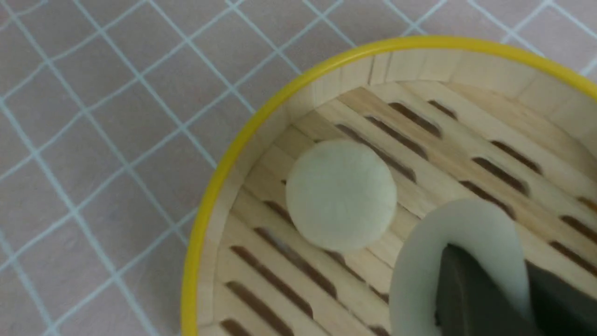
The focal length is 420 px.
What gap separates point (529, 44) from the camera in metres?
0.266

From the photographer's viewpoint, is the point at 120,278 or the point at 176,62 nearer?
the point at 120,278

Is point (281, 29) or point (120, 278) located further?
point (281, 29)

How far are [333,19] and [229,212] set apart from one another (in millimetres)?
145

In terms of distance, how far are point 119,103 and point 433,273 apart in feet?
0.733

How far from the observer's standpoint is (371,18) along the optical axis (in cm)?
27.6

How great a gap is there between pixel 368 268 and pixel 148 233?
125 mm

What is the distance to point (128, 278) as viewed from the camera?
23.3 centimetres

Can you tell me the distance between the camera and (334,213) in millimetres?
215

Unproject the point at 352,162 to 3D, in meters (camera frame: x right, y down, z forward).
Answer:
(0.028, -0.005, 0.221)

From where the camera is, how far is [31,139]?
0.869ft

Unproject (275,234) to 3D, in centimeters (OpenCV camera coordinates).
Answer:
(-1.2, 3.4, 22.6)

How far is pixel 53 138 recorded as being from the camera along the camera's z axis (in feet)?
0.866

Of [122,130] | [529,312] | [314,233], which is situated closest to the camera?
[529,312]

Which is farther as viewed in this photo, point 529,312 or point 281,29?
point 281,29

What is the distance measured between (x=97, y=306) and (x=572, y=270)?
0.246 metres

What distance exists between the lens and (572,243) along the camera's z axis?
8.51 inches

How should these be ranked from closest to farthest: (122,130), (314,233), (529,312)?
1. (529,312)
2. (314,233)
3. (122,130)

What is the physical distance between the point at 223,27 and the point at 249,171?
0.353 feet

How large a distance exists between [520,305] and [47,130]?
0.275 metres

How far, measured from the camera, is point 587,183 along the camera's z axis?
227 millimetres

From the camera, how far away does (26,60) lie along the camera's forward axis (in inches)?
11.14

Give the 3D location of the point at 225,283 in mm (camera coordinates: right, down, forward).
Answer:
(-37, 57, 217)
